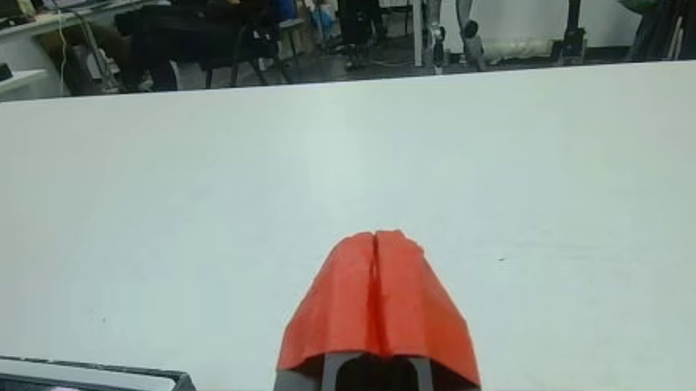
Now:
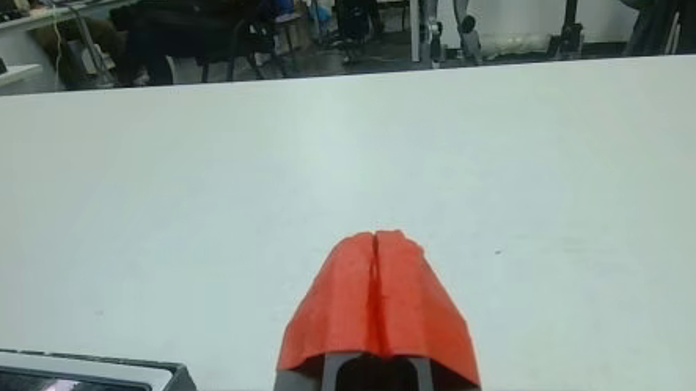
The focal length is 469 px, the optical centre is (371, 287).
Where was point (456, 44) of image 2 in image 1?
[459, 49]
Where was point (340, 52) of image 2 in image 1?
[343, 57]
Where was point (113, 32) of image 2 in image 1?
[118, 37]
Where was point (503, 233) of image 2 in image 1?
[506, 240]
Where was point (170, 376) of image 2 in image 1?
[173, 384]
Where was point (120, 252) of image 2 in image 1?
[123, 258]
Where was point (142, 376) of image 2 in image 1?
[145, 384]
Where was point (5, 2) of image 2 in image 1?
[11, 7]
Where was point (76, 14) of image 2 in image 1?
[81, 20]
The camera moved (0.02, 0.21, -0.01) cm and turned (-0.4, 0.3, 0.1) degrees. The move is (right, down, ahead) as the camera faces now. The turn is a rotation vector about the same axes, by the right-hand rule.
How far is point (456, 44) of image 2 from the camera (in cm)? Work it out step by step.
Match in image 1: (459, 49)
Lens distortion: small
With the camera's turn undone = (459, 49) rotated by (0.4, -0.3, -0.1) degrees = (456, 45)
Shift in y = 45 - 44 = 1 px, too small to triangulate
Depth by eye: about 282.1 cm
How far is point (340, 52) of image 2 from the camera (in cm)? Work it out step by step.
Match in image 1: (343, 57)
Lens distortion: small
With the camera's turn undone = (343, 57) rotated by (0.4, -0.3, -0.1) degrees = (340, 53)
Shift in y = 53 - 52 = 1 px, too small to triangulate
Depth by eye: about 342.1 cm
